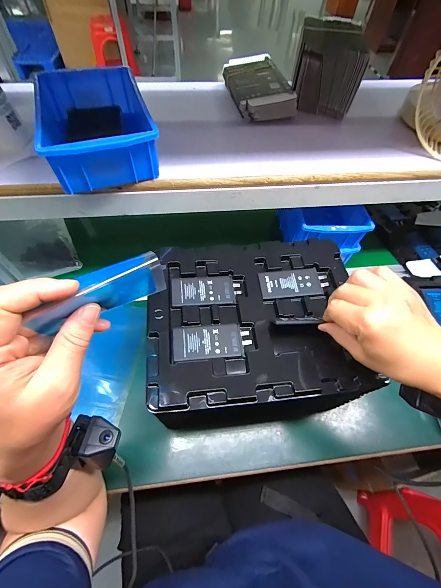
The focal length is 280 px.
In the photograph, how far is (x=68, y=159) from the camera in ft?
0.995

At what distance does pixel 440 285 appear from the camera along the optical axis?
53.5 cm

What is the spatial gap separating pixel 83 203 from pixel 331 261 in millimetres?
357

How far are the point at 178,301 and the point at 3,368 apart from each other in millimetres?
217

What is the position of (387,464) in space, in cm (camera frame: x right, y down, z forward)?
(46.7, 47.7, 77.5)

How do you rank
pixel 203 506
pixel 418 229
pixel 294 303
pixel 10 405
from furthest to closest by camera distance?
pixel 418 229, pixel 203 506, pixel 294 303, pixel 10 405

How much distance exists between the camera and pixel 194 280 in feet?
1.249

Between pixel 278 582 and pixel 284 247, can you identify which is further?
pixel 284 247

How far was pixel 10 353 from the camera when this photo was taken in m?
0.159

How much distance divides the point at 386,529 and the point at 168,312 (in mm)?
981

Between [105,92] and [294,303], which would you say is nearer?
[294,303]

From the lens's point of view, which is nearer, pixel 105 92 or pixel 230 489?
pixel 105 92

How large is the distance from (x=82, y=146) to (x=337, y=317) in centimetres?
31.9

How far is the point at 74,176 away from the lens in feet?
1.065

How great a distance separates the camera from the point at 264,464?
0.396m

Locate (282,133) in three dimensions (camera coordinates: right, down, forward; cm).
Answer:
(10.8, -28.3, 48.7)

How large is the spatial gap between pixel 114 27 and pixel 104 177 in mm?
2468

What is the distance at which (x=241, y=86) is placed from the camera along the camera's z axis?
444 millimetres

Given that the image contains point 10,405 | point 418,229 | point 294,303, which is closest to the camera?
point 10,405

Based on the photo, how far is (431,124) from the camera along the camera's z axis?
41.5cm

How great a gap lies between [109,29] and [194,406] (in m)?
2.765

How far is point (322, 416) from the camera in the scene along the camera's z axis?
43.2cm

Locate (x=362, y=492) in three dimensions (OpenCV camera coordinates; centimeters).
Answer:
(50.0, 69.9, 97.3)
